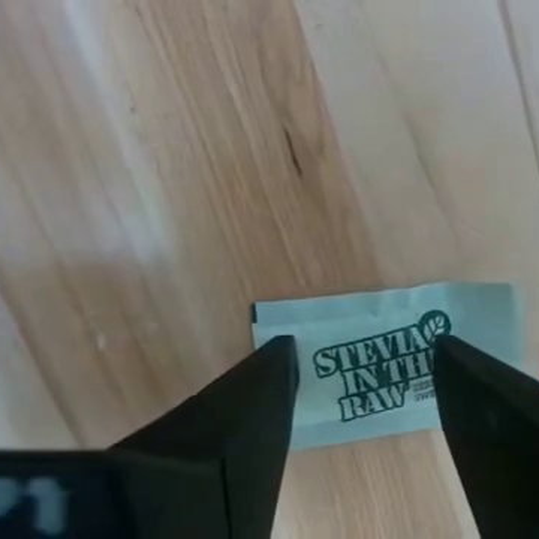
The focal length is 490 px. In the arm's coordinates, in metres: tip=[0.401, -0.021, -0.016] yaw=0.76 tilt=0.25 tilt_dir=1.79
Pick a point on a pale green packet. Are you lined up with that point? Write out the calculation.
Pale green packet: pixel (366, 331)
Going straight down, the gripper lands at: (366, 358)
Gap right in the image ≈ -0.002 m
Gap up in the image ≈ 0.009 m
Image right, in the arm's axes = (cos(yaw), sin(yaw)) = (cos(0.76), sin(0.76)) = (0.725, 0.689)
Image up, in the arm's axes = (-sin(yaw), cos(yaw)) = (-0.689, 0.725)
Move = gap right · image right + gap up · image up = -0.002 · (0.725, 0.689) + 0.009 · (-0.689, 0.725) = (-0.008, 0.005) m
Goal = tip + move = (0.401, -0.021) + (-0.008, 0.005) = (0.393, -0.016) m
Length of the move = √((-0.008)² + 0.005²) = 0.009 m
Lined up (within 0.02 m)? 0.009 < 0.02, so yes
